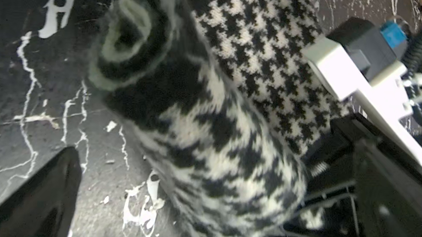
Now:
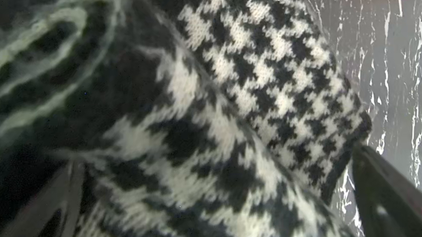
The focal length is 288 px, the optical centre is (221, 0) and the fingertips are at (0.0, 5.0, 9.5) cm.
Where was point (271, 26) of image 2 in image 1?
[291, 13]
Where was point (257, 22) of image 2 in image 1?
[283, 7]
